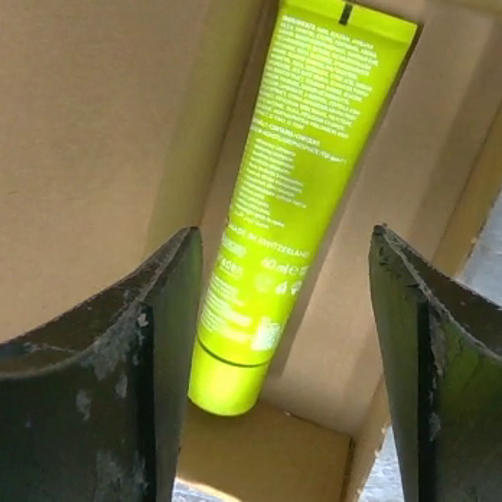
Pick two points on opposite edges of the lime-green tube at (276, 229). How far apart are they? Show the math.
Actual size ~ 14.9 cm
Opposite edges: (215, 413), (351, 4)
Size in the image = sqrt((351 - 215)**2 + (413 - 4)**2) = 431 px
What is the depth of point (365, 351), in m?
0.22
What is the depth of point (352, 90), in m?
0.18
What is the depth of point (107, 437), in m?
0.07
